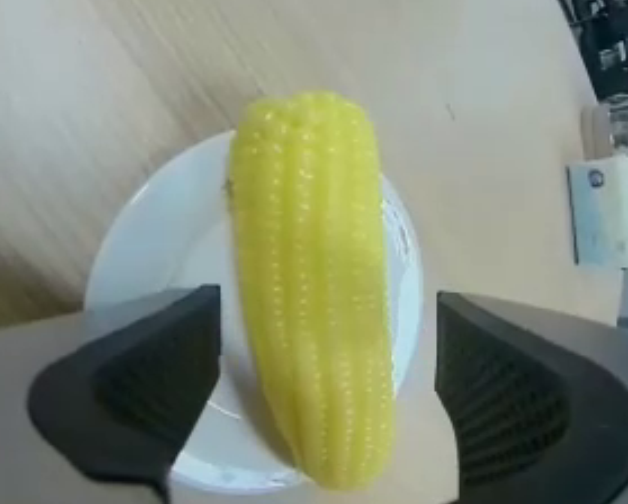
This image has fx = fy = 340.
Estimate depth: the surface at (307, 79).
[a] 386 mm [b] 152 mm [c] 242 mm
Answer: b
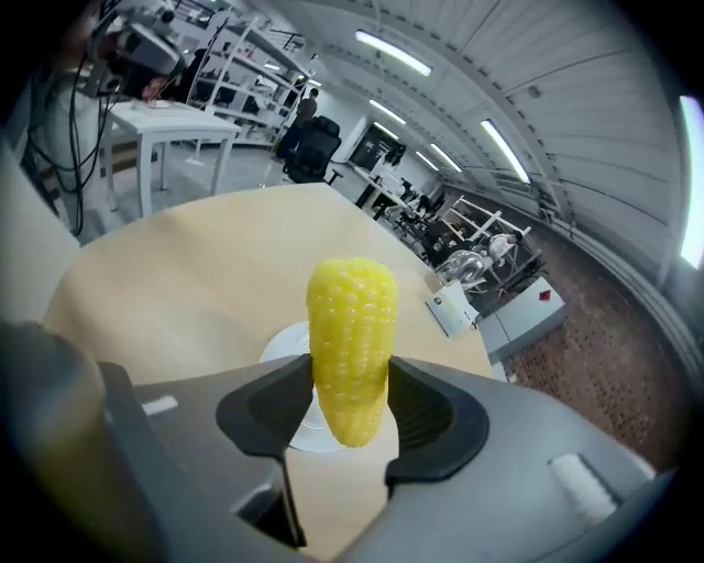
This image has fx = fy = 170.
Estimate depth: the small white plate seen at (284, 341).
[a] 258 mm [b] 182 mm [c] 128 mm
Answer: b
